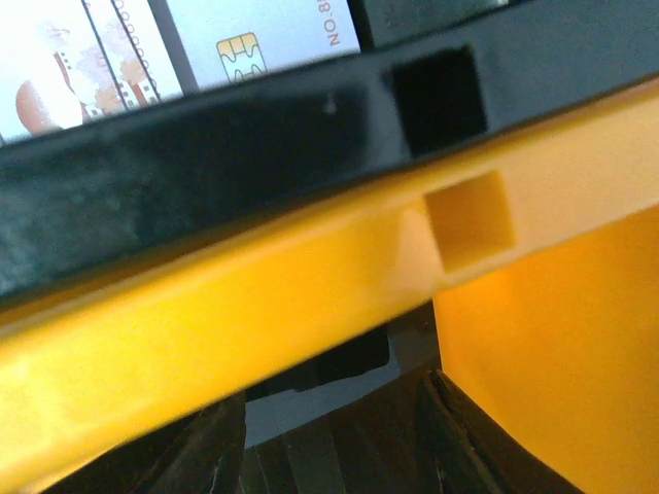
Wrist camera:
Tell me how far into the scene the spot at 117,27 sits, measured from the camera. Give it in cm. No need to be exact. 8 centimeters
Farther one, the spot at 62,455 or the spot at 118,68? the spot at 118,68
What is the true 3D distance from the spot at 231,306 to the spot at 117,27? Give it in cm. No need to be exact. 8 centimeters
